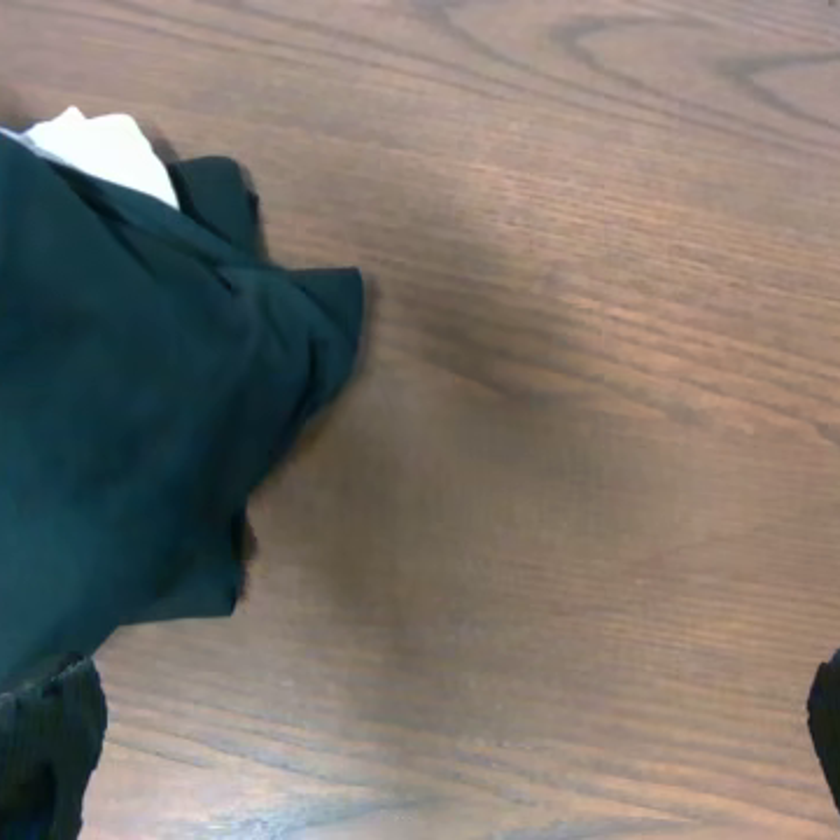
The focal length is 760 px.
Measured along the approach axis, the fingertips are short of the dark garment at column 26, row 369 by 0.166 m.
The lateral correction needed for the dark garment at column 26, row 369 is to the left.
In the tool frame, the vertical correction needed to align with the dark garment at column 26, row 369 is 0.025 m down.
